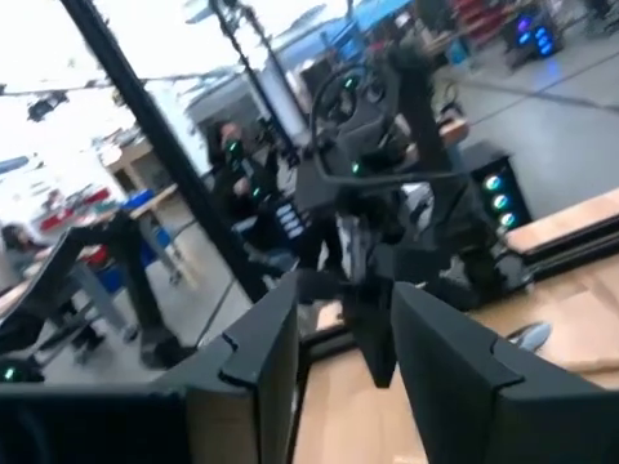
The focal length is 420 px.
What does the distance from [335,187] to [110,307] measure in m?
4.32

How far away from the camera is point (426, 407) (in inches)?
3.32

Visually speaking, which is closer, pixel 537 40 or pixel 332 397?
pixel 332 397

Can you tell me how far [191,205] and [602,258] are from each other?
654mm

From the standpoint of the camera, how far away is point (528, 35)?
5773 mm

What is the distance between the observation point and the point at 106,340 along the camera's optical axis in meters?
4.45

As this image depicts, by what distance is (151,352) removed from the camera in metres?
0.81

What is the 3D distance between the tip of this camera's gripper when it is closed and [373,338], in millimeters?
300

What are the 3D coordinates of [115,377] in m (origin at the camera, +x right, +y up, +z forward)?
(-1.624, -1.214, 3.491)

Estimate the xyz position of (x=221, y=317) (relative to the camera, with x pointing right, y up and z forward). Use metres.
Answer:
(-0.737, -0.715, 3.498)

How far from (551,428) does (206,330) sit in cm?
357.4

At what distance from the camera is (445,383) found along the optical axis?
75 mm

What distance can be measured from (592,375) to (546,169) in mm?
2924

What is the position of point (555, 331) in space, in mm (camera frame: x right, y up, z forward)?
(332, -135, 561)

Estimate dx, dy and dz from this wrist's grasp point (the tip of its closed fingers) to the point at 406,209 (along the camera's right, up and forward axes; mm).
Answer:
(90, 41, 325)

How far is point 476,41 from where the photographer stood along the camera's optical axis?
236.15 inches

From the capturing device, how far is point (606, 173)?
2519 millimetres

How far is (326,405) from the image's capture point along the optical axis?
665 mm

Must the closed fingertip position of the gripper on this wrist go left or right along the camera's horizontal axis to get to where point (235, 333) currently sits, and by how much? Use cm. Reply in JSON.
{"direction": "left", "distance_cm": 2.4}

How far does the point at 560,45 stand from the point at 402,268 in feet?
22.50

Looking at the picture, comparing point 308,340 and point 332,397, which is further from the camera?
point 308,340

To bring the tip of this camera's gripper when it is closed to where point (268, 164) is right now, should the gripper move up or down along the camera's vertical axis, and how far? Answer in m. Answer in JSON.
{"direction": "up", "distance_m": 0.388}

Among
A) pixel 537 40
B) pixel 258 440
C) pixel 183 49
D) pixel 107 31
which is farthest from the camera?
pixel 537 40

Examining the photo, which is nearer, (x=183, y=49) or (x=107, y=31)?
(x=107, y=31)

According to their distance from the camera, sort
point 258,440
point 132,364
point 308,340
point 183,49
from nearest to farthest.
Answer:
point 258,440 → point 308,340 → point 132,364 → point 183,49

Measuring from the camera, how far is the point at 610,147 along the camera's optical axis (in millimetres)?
2787

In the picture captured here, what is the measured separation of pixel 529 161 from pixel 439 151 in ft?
10.05
